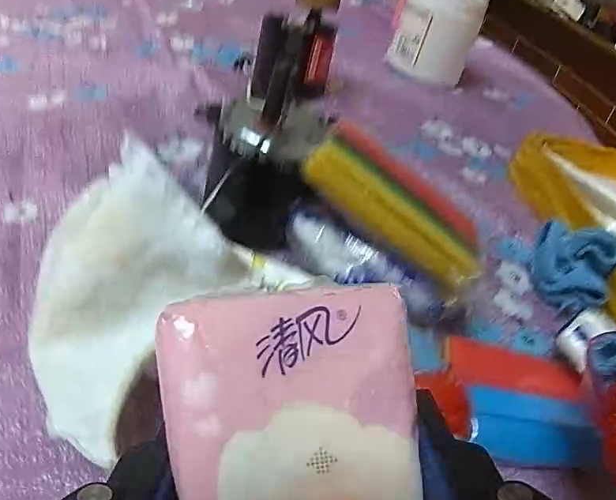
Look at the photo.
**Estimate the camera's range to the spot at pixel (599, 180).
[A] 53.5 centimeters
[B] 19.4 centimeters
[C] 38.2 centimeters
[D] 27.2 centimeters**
[C] 38.2 centimeters

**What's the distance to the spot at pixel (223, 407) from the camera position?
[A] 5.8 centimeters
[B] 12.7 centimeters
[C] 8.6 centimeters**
[C] 8.6 centimeters

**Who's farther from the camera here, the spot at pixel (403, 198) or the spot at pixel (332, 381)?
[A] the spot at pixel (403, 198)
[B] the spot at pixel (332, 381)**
[A] the spot at pixel (403, 198)

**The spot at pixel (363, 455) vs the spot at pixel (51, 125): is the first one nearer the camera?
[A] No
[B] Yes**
[B] Yes

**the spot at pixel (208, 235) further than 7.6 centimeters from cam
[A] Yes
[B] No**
[A] Yes

